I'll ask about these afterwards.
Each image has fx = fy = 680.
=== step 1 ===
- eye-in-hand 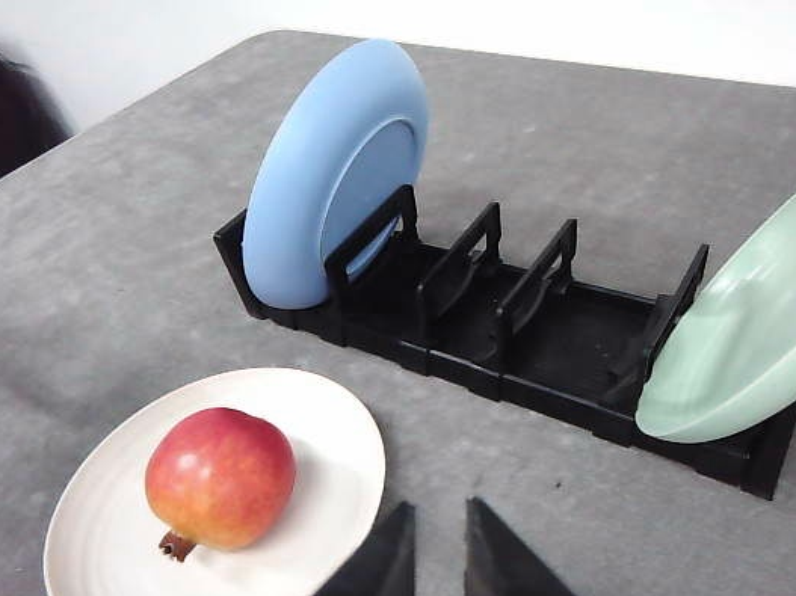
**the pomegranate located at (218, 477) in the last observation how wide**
8.2 centimeters

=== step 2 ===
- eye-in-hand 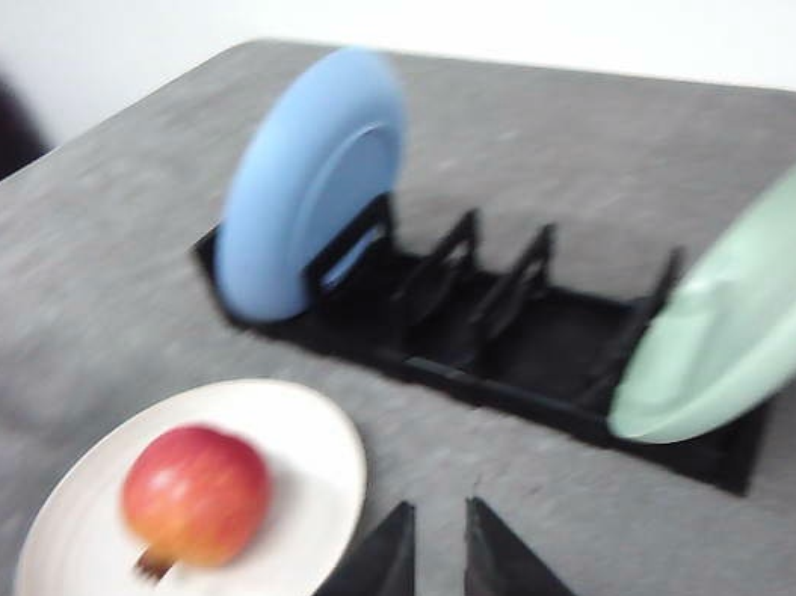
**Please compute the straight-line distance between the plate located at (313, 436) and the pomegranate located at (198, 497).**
9.6 centimeters

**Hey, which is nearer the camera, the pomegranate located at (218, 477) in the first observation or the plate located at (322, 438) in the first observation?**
the pomegranate

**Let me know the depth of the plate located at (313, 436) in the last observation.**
44.4 centimeters

